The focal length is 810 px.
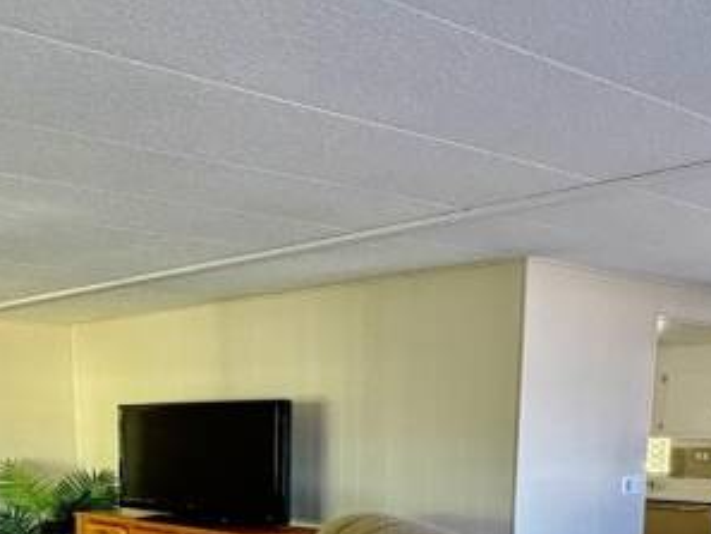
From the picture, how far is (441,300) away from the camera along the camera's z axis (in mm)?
4492

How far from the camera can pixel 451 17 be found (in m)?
1.63

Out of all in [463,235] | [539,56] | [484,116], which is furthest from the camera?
[463,235]

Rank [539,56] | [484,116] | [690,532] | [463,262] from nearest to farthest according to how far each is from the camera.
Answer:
[539,56]
[484,116]
[463,262]
[690,532]

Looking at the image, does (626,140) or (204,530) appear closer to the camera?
(626,140)

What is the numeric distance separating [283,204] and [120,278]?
2128 millimetres

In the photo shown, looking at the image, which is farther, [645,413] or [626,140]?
[645,413]

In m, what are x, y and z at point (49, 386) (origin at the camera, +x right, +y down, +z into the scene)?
(-2.68, 1.07, 7.07)

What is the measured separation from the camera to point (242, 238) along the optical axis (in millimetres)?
3761

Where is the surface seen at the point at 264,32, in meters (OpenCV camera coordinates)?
(-0.18, -0.47, 1.70)

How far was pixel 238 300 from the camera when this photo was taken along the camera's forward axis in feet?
18.7

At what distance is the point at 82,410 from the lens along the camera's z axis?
721 centimetres

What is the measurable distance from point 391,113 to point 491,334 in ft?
7.57

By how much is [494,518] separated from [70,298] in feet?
10.7

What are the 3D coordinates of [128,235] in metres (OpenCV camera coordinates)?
(-1.03, -0.13, 3.71)

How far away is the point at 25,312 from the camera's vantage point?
6.38m

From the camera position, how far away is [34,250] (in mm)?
4041

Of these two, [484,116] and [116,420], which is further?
[116,420]

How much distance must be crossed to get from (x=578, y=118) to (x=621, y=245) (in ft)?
6.00

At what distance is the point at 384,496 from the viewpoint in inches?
184

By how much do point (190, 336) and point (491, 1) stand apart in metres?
4.86

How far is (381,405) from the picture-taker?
472 centimetres

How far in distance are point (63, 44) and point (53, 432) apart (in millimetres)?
5996
